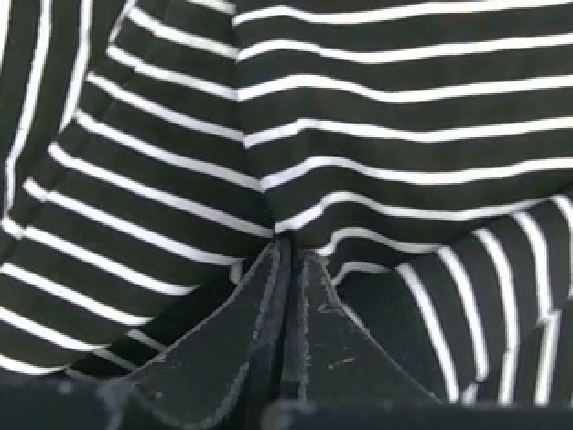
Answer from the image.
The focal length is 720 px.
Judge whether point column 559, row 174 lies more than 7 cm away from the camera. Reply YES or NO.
YES
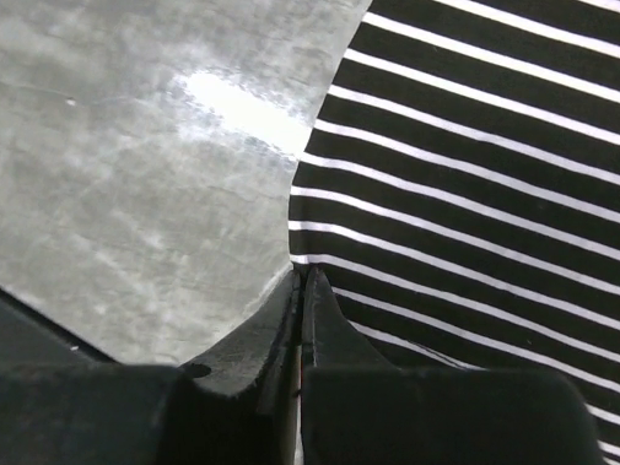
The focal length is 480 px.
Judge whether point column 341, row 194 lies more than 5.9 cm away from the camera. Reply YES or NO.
YES
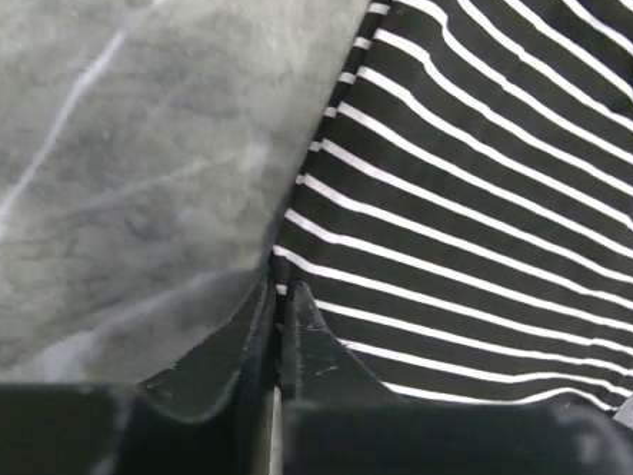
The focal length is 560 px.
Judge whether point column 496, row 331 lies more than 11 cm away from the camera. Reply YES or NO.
YES
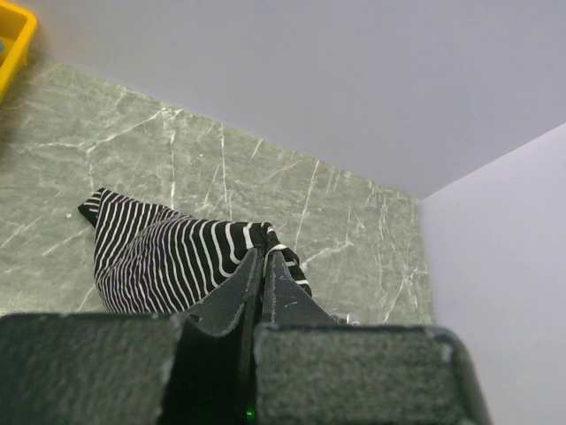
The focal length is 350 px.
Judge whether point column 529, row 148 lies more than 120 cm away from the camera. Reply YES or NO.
NO
